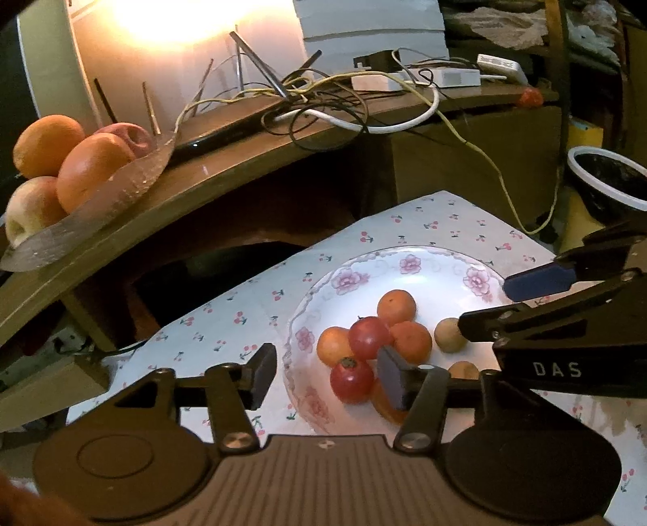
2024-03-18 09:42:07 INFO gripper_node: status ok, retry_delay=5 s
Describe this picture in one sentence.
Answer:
A black gripper reaches toward a flower-patterned plate of small round fruits or vegetables on a floral cloth, with a wooden shelf holding a bowl of fruit and tangled cables behind it.
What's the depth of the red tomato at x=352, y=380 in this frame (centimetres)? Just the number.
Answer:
18.2
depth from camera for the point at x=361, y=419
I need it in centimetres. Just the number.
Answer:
18.6
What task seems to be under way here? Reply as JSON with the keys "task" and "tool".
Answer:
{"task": "picking up or placing a small round item at the plate", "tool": "black gripper"}
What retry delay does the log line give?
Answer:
The retry delay is 5 s.
